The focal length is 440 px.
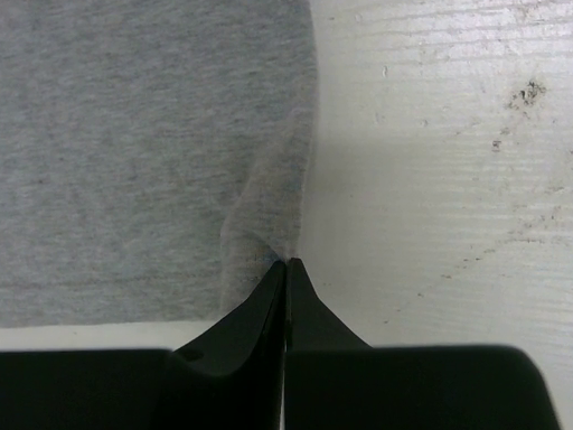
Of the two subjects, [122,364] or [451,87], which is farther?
[451,87]

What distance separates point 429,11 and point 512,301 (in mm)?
103

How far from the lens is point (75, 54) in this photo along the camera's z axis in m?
0.168

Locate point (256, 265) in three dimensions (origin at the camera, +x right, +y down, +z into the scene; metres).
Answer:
(-0.011, 0.019, 0.167)

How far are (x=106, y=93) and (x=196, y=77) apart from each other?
38mm

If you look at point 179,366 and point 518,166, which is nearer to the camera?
point 179,366

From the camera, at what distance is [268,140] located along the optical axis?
157mm

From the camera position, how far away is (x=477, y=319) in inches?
6.18

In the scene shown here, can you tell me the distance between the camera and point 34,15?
16.8cm

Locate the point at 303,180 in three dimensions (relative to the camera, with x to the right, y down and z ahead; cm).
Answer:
(0.6, -1.2, 15.9)

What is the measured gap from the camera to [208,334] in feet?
0.287

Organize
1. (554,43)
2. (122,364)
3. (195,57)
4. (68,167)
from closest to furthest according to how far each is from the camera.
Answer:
(122,364), (554,43), (195,57), (68,167)

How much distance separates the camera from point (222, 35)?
0.153 metres

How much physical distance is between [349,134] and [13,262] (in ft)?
0.516

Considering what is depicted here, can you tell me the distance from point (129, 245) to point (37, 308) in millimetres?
61

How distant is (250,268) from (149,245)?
0.144 ft

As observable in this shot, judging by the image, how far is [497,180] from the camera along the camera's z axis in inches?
5.70

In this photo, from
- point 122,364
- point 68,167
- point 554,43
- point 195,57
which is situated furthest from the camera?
point 68,167

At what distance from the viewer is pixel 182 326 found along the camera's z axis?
188 millimetres

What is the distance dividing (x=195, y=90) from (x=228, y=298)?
0.262 feet

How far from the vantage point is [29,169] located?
0.608 feet

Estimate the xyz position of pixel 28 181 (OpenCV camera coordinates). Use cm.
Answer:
(-10.8, -1.4, 18.7)

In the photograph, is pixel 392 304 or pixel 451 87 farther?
pixel 392 304
